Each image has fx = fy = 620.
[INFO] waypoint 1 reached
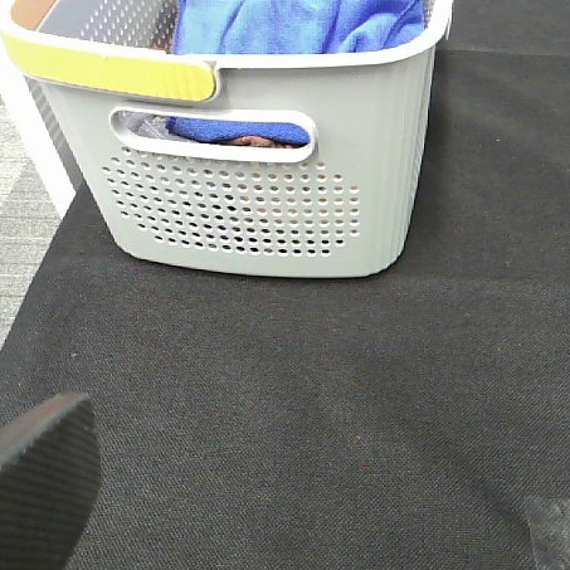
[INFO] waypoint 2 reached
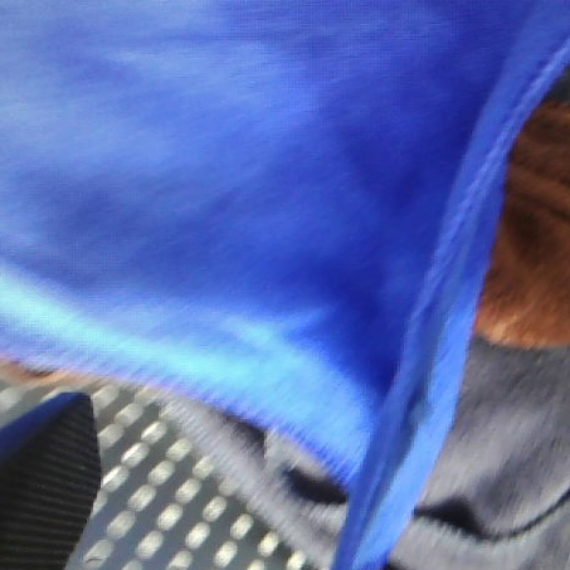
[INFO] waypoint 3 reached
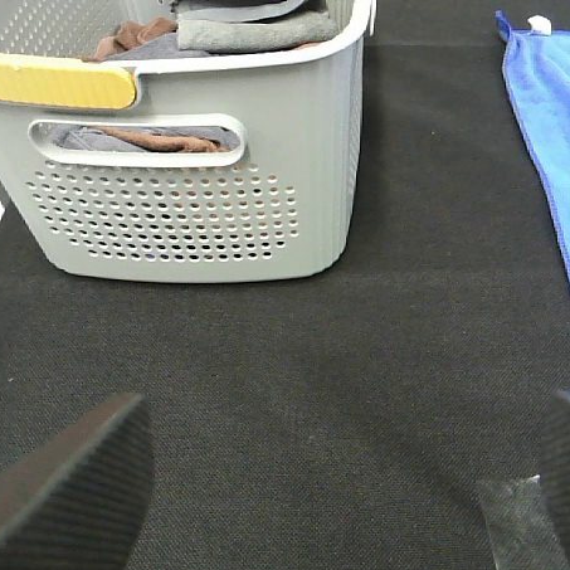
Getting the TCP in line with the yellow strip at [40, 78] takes fifteen centimetres left and five centimetres up.
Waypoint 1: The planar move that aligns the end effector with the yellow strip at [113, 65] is twelve centimetres left and six centimetres up.
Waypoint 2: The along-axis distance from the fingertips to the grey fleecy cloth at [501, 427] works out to three centimetres.
